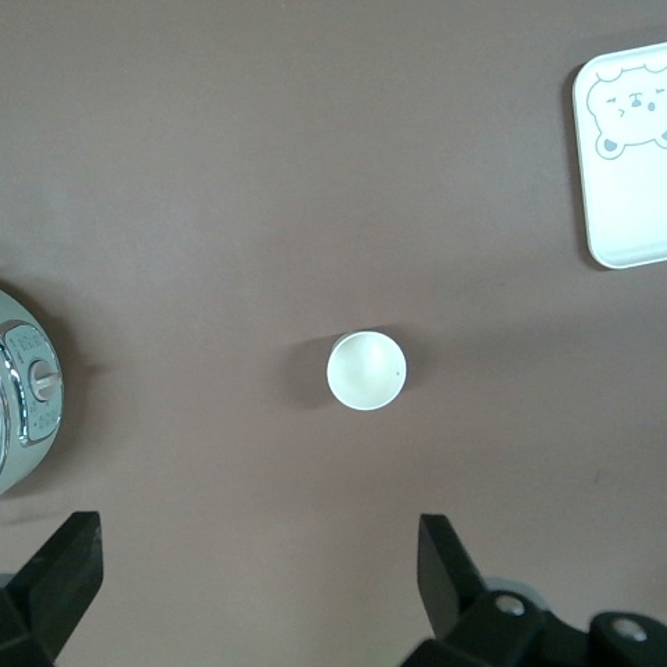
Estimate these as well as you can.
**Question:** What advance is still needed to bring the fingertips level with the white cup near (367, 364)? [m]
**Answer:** 0.436 meters or so.

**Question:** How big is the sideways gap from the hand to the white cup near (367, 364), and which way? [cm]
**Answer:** Estimate: 9.2 centimeters to the right.

